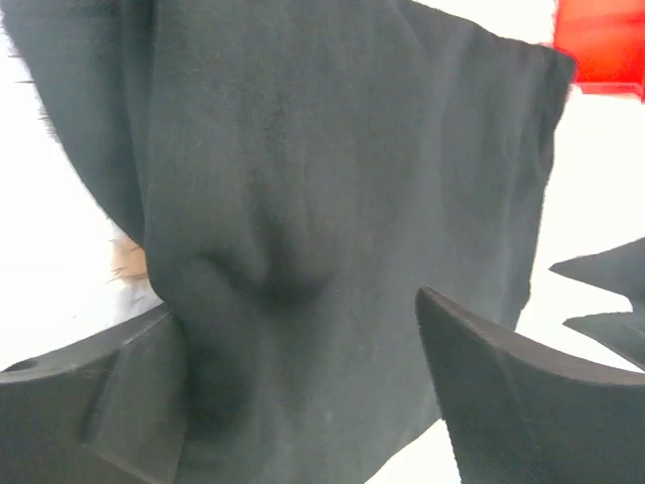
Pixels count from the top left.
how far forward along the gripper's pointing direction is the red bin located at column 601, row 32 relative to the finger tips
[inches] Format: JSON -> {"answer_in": 8.6}
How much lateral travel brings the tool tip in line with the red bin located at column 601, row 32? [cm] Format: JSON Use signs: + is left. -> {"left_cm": -20.6}
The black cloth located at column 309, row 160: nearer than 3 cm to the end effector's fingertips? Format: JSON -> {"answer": false}
